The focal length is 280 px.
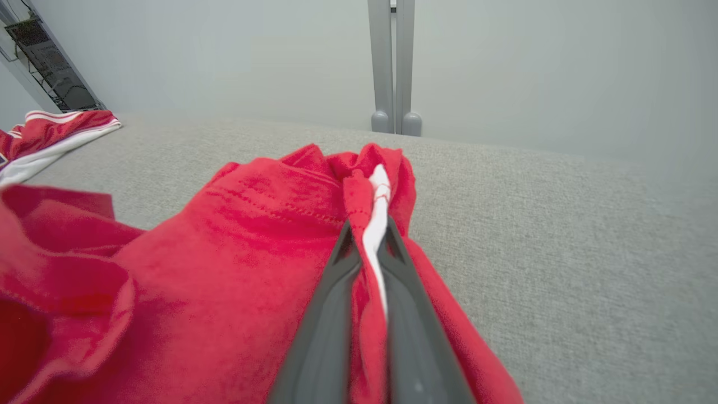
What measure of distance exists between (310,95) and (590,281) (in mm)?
581

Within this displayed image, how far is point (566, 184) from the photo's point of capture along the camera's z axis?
0.743ft

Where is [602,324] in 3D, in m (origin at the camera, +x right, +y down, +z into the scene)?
(0.128, 0.065, 0.141)

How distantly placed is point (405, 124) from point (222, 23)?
431 mm

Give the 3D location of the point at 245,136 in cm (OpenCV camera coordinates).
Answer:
(-13.1, -7.5, 32.2)

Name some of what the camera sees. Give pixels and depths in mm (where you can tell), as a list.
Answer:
- grey post [382,67]: 522 mm
- garment [252,252]

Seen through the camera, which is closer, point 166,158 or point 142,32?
point 166,158

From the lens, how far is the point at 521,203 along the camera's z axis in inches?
8.28

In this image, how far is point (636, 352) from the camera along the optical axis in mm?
130

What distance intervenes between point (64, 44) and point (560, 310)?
120.5cm

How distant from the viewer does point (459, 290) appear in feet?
0.525

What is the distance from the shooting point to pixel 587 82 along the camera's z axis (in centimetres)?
42.8

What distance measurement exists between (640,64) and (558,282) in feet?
1.483

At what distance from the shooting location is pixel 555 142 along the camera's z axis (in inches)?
19.91

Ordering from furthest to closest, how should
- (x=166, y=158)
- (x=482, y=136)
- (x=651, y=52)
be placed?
(x=482, y=136) > (x=651, y=52) > (x=166, y=158)

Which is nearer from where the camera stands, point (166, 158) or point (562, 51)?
point (166, 158)

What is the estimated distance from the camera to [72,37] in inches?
27.57

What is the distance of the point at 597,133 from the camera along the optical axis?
1.549 ft
